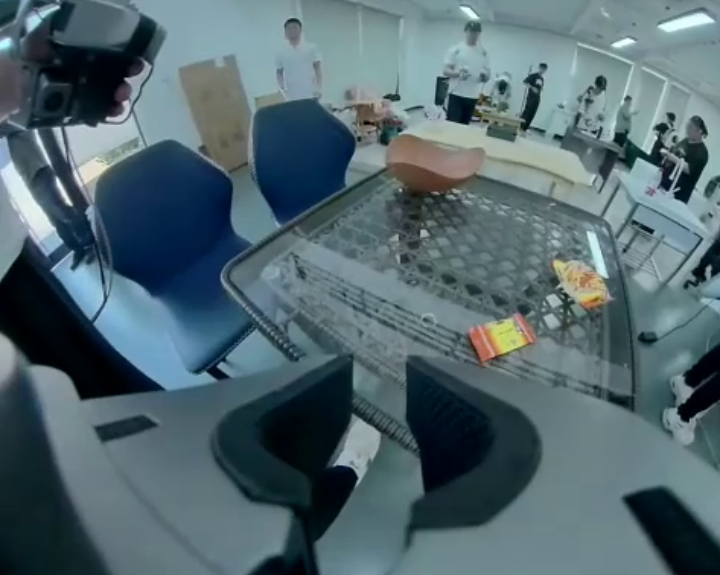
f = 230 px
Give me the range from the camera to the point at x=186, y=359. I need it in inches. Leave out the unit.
19.3

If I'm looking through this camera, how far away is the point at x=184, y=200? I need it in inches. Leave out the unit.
22.8

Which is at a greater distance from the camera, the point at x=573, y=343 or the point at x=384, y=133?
point at x=384, y=133

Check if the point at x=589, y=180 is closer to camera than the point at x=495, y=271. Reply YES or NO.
NO.

